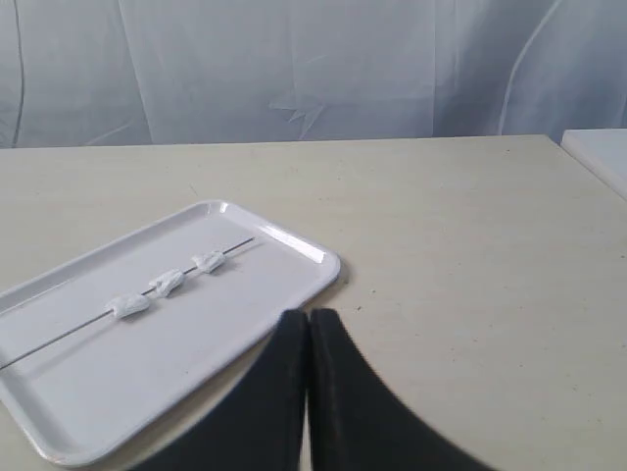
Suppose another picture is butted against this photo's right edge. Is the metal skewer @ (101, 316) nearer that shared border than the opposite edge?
No
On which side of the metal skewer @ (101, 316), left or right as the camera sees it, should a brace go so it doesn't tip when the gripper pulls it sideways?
Right
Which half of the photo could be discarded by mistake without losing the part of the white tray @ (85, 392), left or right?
Right
